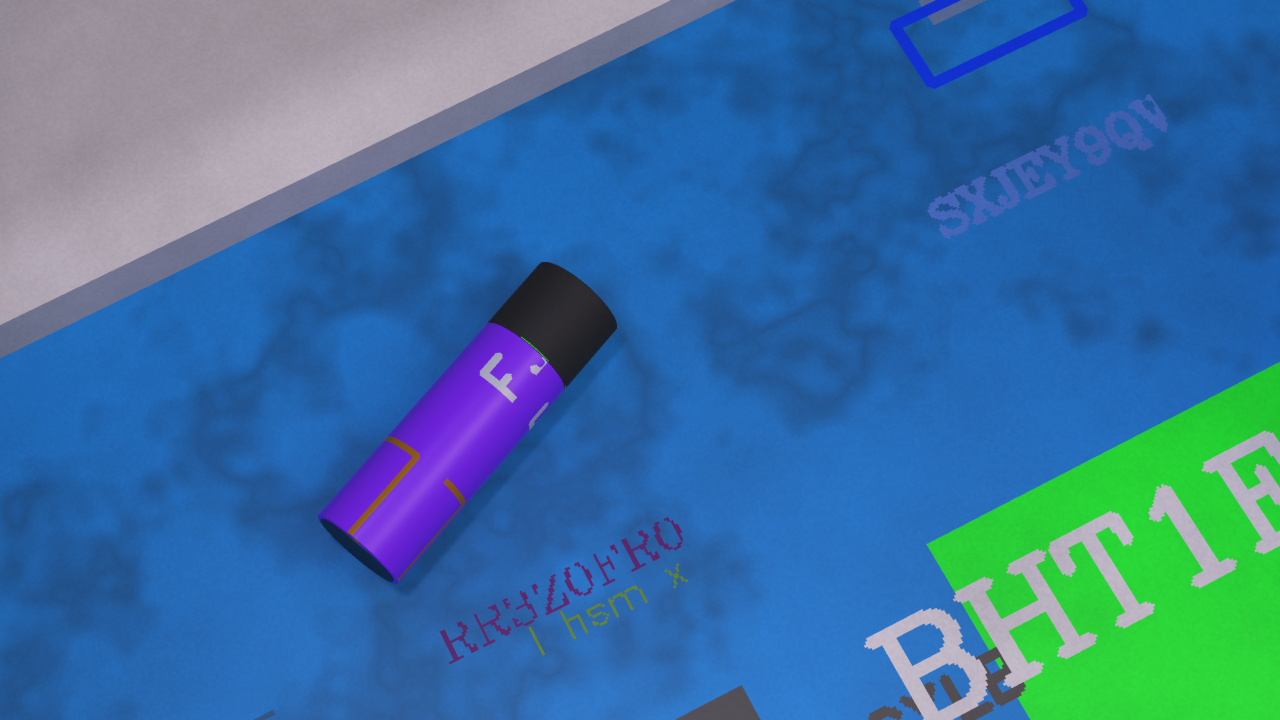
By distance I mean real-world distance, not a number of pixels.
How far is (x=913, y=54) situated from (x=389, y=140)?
4.62 inches

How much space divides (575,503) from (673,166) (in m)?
0.079

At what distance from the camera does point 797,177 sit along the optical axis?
46.8 centimetres

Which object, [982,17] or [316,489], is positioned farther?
[982,17]

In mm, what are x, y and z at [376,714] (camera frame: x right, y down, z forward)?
(-52, 70, 427)

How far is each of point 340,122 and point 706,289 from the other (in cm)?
8.6

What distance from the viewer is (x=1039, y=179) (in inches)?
18.34

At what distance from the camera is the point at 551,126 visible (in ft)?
1.554

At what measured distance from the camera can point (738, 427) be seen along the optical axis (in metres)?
0.447

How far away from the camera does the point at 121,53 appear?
46.8cm

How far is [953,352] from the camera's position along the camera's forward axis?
45.2 cm

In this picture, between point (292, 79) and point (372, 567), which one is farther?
point (292, 79)

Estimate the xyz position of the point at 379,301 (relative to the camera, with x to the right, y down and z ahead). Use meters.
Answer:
(-0.056, -0.012, 0.459)

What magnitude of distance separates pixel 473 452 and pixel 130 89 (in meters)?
0.115

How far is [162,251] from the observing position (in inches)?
17.82

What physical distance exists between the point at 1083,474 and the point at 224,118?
0.196 metres

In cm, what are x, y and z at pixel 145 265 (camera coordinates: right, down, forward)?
(-10.4, -2.0, 45.4)

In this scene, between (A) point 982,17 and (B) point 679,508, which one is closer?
(B) point 679,508

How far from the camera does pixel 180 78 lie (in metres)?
0.465

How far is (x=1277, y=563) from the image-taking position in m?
0.433
